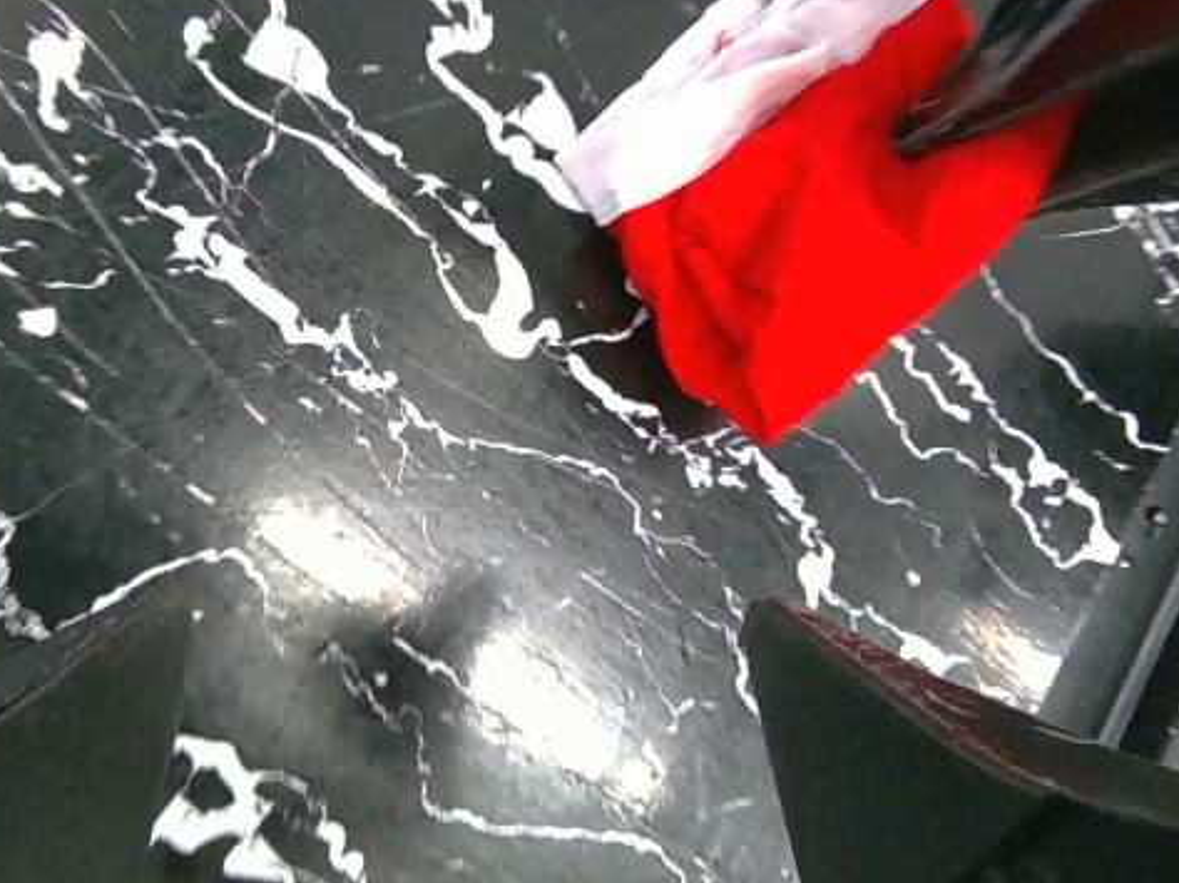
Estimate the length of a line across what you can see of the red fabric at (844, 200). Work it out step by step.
Real size: about 5.5 cm
Edge pixels: (779, 114), (929, 313)
Size in the image = sqrt((929 - 779)^2 + (313 - 114)^2) = 249 px
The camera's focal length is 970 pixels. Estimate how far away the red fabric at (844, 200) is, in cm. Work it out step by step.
Distance = focal length * real size / size in the image = 970 * 5.5 / 249 = 21.4 cm
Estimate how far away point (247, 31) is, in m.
0.213
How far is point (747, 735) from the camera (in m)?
0.236
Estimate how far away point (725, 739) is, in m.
0.234
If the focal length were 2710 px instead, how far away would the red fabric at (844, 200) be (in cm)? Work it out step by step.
Distance = focal length * real size / size in the image = 2710 * 5.5 / 249 = 59.9 cm
